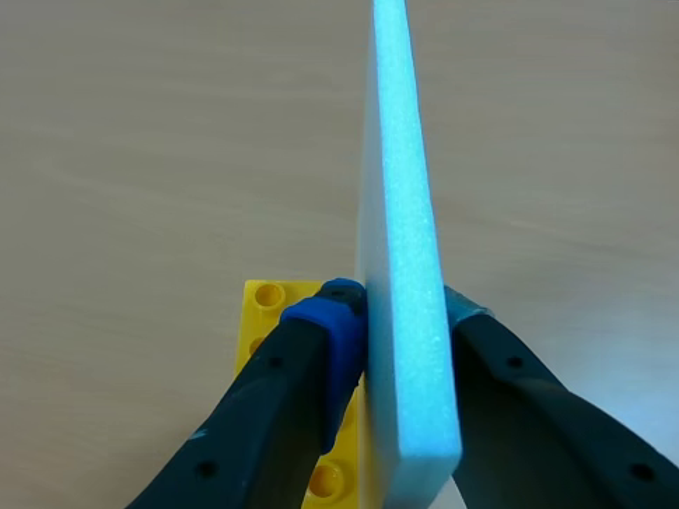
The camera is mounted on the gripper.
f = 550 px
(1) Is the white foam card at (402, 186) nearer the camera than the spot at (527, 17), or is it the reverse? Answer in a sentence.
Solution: It's the white foam card at (402, 186).
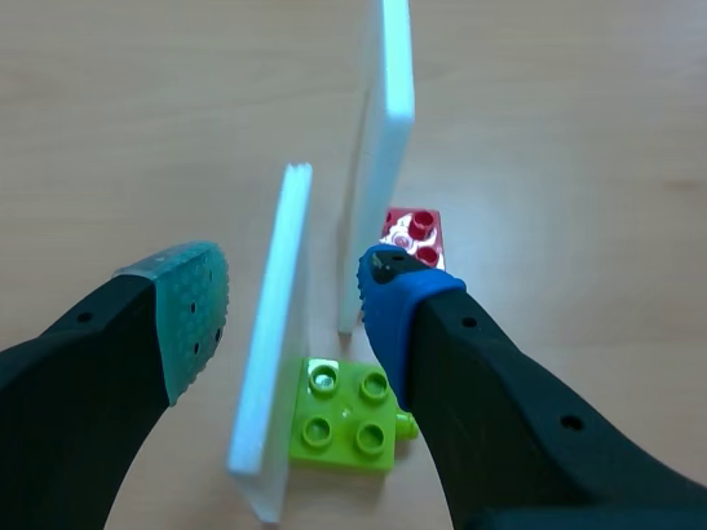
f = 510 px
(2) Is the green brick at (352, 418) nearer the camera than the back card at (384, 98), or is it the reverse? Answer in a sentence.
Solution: It's the back card.
